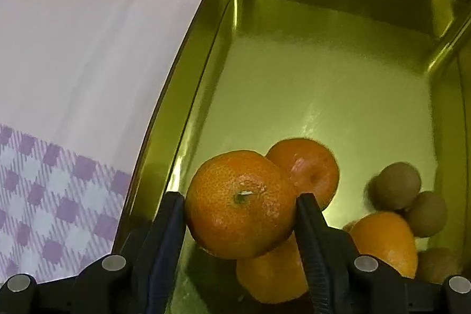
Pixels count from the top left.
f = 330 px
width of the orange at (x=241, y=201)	3.6 cm
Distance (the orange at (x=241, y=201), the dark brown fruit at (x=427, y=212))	10.2 cm
